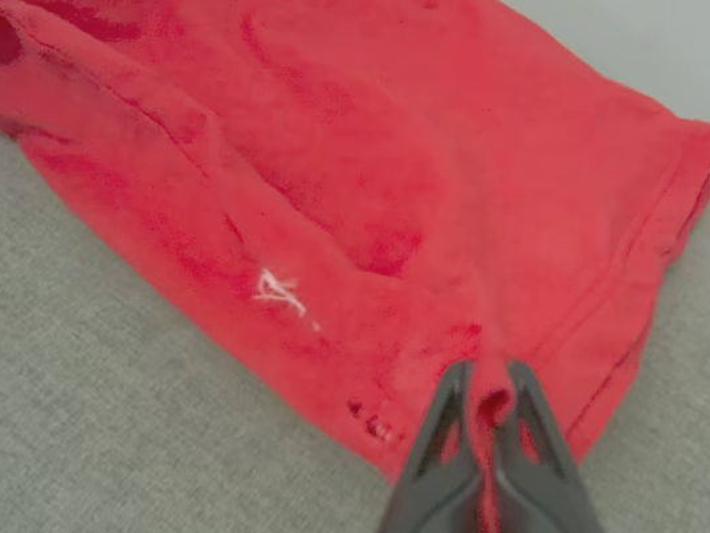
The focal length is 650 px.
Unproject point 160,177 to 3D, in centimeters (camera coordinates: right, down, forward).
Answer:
(-5.9, -2.7, 21.9)

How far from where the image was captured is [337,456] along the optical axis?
0.174 m

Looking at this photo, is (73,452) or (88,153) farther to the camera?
(88,153)

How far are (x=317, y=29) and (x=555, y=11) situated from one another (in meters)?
0.260

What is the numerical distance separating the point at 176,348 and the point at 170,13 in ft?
0.458

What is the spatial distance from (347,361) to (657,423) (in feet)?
0.329

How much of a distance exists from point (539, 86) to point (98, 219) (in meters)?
0.174

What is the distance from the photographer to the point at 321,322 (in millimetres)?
167

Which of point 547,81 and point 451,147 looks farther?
point 547,81

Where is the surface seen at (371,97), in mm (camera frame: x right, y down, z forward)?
(6, -56, 226)

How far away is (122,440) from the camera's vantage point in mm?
175

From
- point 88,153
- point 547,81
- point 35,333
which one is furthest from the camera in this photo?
point 547,81

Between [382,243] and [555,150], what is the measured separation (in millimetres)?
91

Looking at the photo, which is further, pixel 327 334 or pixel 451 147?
pixel 451 147

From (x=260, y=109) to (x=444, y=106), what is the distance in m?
0.066

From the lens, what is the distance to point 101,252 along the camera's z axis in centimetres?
21.5

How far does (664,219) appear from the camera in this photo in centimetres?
22.6

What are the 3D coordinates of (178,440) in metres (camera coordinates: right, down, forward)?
(-0.046, 0.045, 0.175)

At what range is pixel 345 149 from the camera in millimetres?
216

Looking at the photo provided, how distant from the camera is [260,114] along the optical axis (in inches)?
9.04

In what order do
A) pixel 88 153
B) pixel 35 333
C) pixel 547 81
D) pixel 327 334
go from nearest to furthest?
1. pixel 327 334
2. pixel 35 333
3. pixel 88 153
4. pixel 547 81

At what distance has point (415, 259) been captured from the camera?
18.5 centimetres

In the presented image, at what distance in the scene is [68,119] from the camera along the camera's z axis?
0.239 m
